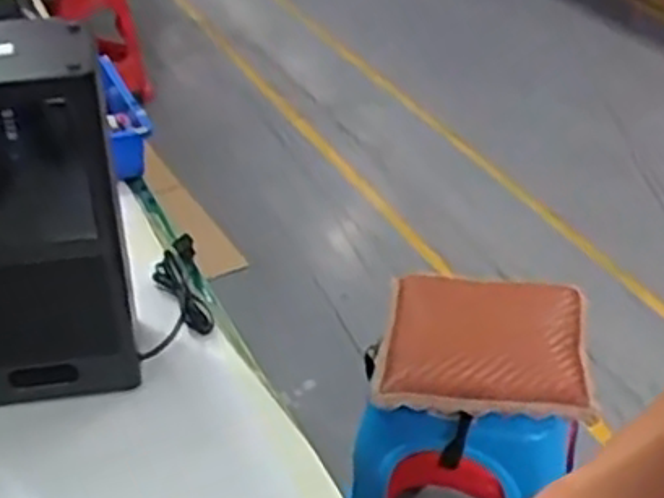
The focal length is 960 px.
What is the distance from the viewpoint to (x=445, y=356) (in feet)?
4.40

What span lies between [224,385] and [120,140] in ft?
1.51

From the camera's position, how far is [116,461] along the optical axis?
36.49 inches

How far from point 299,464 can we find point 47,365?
27.7cm

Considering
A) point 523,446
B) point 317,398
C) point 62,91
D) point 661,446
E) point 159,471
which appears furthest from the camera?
point 317,398

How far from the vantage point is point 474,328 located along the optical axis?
1.40 m

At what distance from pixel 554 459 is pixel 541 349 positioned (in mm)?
155

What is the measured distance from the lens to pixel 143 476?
35.78 inches

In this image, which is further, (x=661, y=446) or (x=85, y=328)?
(x=85, y=328)

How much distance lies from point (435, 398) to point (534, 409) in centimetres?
13.1

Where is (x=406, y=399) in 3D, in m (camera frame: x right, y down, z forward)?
(0.102, 0.206, 1.301)

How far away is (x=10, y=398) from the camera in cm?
97.8

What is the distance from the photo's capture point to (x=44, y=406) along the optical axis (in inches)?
38.55

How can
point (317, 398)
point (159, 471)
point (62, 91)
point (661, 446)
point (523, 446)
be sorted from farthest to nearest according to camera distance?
point (317, 398)
point (523, 446)
point (159, 471)
point (62, 91)
point (661, 446)

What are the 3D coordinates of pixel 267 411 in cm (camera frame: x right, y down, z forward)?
(-6.9, 17.3, 100.8)

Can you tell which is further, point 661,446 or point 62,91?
point 62,91

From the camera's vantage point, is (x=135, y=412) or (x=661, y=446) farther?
(x=135, y=412)

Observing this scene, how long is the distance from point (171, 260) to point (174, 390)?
0.714ft

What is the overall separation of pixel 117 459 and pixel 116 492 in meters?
0.05

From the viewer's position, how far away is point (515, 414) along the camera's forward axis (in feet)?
4.26

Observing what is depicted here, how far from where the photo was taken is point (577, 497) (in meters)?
0.45

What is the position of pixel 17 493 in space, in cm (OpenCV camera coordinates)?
(-29.9, 23.2, 88.3)

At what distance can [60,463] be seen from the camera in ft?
3.02
